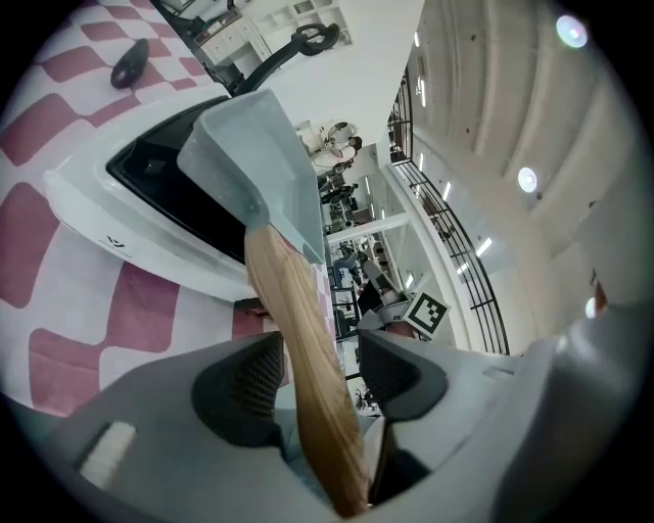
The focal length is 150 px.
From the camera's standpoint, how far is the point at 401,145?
14.838 ft

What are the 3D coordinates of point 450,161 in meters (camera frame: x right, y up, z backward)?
(4.853, 3.777, -4.328)

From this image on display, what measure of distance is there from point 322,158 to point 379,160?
328.7 centimetres

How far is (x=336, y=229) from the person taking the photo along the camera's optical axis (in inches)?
189.74

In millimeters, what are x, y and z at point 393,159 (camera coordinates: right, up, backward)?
(2678, 3829, -4979)

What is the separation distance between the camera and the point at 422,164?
6.944 metres

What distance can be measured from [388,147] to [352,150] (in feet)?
9.802

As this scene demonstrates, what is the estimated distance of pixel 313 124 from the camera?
2438 millimetres

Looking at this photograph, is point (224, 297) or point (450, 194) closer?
point (224, 297)

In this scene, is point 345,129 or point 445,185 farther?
point 445,185

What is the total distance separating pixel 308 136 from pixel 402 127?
3899mm

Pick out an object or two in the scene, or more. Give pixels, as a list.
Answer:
- wooden handle (290, 306)

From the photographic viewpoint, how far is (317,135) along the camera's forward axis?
2.513 metres

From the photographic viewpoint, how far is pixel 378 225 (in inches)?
160.24

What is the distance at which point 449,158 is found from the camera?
436.0 cm

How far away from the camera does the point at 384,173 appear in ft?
16.011

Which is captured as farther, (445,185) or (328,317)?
(445,185)

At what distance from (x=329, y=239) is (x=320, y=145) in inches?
95.89
